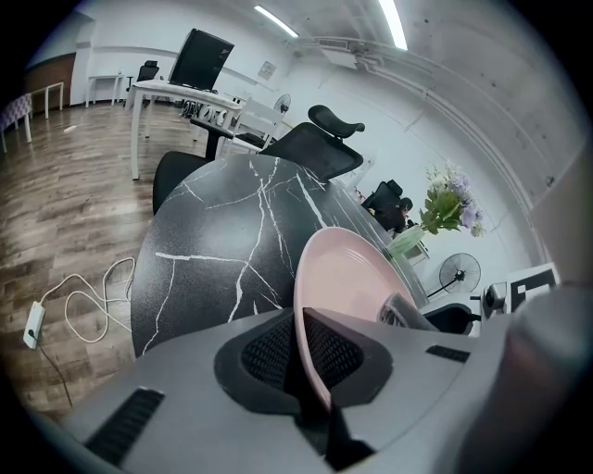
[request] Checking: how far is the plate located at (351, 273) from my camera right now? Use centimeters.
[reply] 18.5 cm.
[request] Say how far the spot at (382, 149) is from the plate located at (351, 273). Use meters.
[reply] 3.141 m.
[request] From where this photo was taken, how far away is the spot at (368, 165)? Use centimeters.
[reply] 234.0 cm.
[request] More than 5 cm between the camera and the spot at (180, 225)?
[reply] Yes.
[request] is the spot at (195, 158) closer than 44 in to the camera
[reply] Yes.
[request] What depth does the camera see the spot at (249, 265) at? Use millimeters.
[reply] 121 mm.
